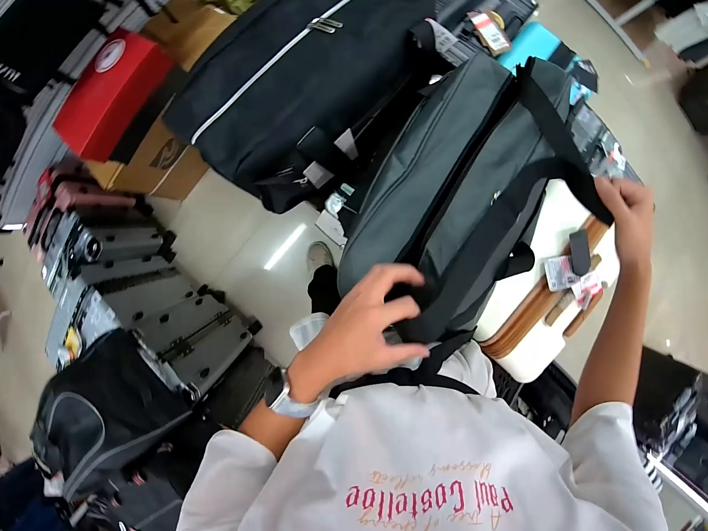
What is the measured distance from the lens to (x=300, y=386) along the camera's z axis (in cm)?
33.9

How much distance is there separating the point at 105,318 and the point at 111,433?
0.38m

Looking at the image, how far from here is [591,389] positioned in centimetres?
32.5

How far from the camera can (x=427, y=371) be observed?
38.7 cm

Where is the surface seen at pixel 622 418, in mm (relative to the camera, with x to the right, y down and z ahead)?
(302, 170, 252)

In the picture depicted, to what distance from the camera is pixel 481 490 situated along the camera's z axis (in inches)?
7.87

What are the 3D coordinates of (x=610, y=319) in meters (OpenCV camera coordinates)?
(0.314, 0.063, 0.313)

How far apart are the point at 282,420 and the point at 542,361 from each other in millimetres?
582

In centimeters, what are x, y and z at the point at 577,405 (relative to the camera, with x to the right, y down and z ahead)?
(29.9, 18.5, 34.0)

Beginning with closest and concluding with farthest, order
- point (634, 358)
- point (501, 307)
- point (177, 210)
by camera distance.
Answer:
point (634, 358)
point (501, 307)
point (177, 210)

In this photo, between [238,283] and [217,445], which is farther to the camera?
[238,283]

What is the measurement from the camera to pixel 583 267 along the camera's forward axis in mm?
601

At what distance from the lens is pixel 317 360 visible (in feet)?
1.12

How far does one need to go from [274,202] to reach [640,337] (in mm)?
641

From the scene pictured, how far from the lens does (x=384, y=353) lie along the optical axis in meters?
0.33

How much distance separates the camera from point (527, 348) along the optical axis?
0.63 meters

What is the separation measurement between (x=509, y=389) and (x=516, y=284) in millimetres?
473

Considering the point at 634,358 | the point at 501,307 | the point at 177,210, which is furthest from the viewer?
the point at 177,210

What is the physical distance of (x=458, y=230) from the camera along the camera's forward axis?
1.296ft

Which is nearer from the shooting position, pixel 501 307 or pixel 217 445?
pixel 217 445

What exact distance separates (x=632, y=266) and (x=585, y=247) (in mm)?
387

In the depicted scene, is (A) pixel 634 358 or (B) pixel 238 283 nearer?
(A) pixel 634 358

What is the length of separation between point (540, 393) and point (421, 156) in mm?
838
